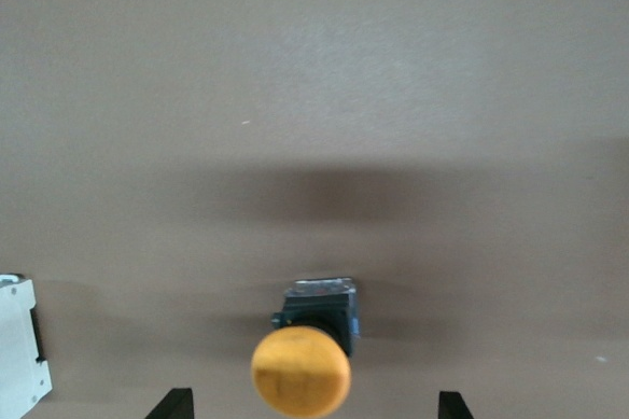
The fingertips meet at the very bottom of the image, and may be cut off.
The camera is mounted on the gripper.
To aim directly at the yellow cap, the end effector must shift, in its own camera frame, up.
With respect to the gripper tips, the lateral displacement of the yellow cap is 0.3 in to the left.
